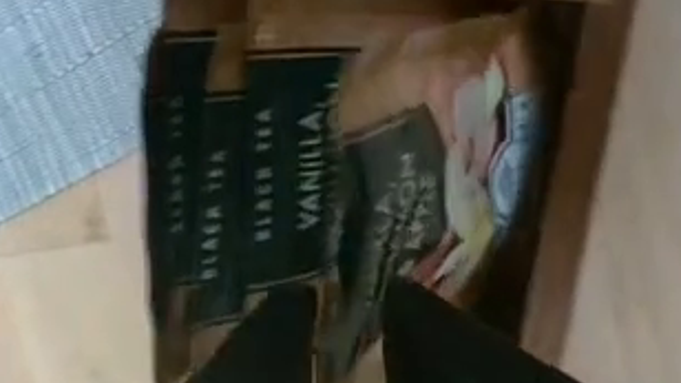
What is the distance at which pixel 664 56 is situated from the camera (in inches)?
6.44

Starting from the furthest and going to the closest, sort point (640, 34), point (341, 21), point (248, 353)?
point (640, 34) > point (341, 21) > point (248, 353)

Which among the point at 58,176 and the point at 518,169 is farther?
the point at 58,176

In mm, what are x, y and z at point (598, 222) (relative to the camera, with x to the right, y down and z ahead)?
(60, 7, 176)

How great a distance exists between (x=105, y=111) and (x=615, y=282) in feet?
0.471

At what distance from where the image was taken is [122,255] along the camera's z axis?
0.702 ft

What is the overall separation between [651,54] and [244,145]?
0.101 meters

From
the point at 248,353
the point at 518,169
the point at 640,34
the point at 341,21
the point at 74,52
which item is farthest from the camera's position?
the point at 74,52

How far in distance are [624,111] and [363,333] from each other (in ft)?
0.280

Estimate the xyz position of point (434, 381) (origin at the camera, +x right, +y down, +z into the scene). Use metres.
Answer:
(0.010, 0.021, 0.081)

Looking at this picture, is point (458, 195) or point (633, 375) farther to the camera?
point (633, 375)

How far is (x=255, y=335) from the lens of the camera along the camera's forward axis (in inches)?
3.31

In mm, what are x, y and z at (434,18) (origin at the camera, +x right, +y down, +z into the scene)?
(16, -29, 123)

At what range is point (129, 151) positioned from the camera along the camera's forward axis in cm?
20.4

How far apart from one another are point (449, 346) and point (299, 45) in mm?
54

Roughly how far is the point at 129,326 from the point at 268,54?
136mm

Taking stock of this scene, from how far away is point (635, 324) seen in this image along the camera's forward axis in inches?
7.08

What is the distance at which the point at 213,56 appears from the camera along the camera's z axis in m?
0.108

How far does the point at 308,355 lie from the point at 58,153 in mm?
154

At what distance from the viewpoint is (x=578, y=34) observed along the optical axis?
130 millimetres

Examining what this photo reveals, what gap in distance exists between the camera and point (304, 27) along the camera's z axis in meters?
0.112

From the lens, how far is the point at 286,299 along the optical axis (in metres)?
0.097

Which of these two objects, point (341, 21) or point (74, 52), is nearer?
point (341, 21)
